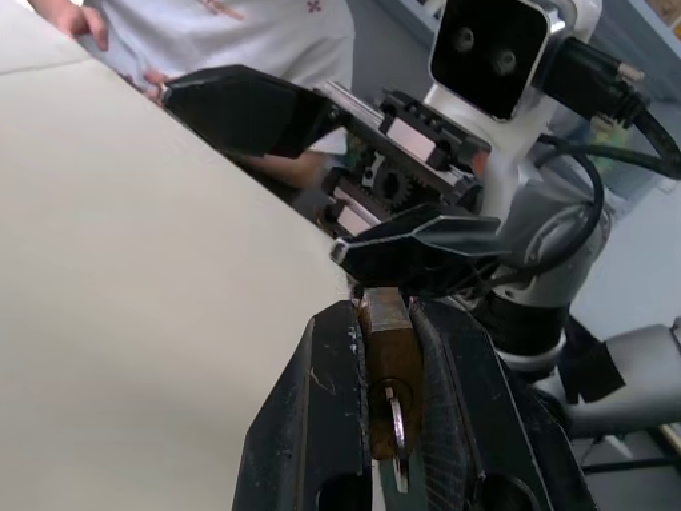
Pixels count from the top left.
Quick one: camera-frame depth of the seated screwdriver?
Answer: can't see any seated screwdriver
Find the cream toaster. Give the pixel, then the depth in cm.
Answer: cream toaster not visible
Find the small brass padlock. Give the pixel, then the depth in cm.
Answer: (384, 352), 8.8 cm
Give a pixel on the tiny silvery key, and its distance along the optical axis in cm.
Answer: (397, 435), 8.2 cm
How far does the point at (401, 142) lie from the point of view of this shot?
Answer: 18.2 cm
